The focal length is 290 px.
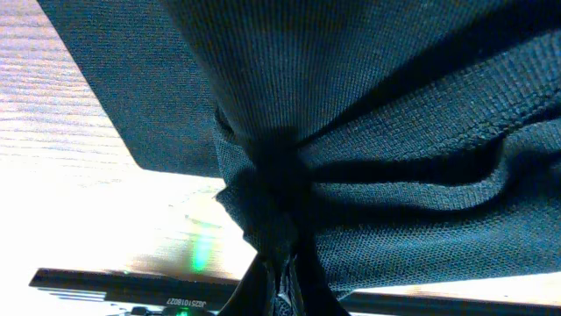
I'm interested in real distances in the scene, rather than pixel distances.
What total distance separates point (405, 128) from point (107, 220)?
8.92 inches

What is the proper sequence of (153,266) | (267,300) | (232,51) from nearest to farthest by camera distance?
(267,300) < (232,51) < (153,266)

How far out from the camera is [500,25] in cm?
8.1

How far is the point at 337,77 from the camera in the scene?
9.7 cm

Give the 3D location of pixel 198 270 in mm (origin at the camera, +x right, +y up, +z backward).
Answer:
(-88, -118, -298)

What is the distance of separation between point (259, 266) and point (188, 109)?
0.074 m

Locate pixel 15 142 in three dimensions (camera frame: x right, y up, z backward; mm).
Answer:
(-147, 9, -155)

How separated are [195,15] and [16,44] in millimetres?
78

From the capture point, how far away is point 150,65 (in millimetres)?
105

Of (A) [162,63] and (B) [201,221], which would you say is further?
(B) [201,221]

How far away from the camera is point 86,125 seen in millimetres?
139

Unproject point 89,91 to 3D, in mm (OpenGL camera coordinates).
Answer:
(-83, 29, -122)

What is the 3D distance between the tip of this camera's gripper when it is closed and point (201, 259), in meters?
0.201

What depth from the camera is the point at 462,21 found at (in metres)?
0.082

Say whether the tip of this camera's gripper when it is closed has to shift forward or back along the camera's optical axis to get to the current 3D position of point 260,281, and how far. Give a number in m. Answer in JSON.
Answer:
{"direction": "back", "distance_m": 0.026}

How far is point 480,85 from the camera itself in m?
0.089

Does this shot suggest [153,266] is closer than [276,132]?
No

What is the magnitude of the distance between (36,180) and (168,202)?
3.40 inches

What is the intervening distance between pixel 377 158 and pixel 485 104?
0.039 m

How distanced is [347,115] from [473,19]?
0.046 meters

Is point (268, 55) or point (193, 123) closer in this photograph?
point (268, 55)

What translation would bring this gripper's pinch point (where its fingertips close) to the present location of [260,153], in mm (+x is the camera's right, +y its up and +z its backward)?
(-8, 36, -21)

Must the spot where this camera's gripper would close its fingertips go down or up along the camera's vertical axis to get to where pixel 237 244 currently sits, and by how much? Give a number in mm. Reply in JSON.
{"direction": "down", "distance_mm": 37}

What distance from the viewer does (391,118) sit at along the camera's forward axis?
0.101 m

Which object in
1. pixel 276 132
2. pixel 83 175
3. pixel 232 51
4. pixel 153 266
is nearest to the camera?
pixel 232 51

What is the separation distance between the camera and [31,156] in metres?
0.164

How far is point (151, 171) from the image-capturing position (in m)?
0.163
